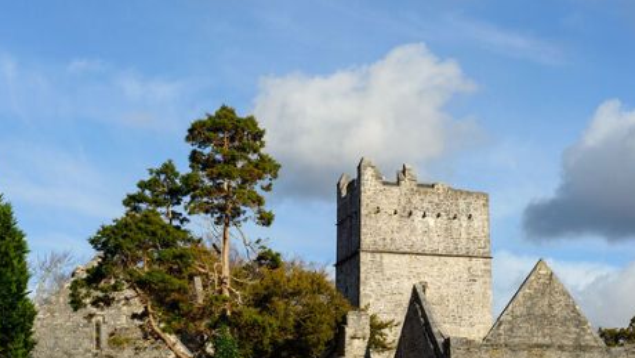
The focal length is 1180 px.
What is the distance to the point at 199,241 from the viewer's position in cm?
3605

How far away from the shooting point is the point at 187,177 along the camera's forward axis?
3520 cm

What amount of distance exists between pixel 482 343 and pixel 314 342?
939 centimetres

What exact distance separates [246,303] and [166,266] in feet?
26.8

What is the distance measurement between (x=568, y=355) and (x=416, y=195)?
25281 millimetres

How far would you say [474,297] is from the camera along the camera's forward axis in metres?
63.4

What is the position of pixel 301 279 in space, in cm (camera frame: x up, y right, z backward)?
(-421, -66, -4927)

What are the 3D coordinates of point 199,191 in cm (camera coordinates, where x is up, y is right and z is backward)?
(-37, -353, -3532)

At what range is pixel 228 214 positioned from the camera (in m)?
35.6

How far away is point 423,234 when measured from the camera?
63.8m

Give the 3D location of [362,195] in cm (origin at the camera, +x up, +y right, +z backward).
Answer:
(-89, 242, -6362)

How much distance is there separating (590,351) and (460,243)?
24.3m

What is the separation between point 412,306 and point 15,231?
20.8m

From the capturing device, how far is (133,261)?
1347 inches

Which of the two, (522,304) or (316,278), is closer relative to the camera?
(522,304)

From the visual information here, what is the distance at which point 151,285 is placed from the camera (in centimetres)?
3393

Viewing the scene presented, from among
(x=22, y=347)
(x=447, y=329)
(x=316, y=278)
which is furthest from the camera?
(x=447, y=329)

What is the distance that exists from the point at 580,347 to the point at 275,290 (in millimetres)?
12798

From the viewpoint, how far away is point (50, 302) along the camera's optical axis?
38975 millimetres

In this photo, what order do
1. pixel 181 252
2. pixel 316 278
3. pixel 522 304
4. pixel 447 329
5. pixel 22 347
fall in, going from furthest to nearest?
pixel 447 329
pixel 316 278
pixel 522 304
pixel 181 252
pixel 22 347

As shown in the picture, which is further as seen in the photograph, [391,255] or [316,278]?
[391,255]

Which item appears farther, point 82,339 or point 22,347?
point 82,339

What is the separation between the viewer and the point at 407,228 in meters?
63.7
